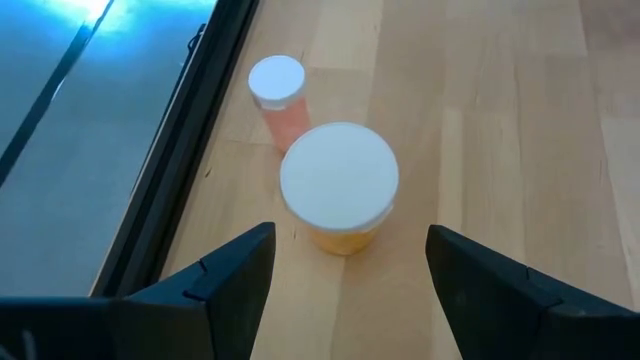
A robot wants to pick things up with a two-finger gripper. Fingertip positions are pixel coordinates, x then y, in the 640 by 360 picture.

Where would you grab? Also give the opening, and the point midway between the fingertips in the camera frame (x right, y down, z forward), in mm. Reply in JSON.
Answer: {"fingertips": [[269, 204], [412, 197]], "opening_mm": 65, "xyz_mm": [8, 8, 148]}

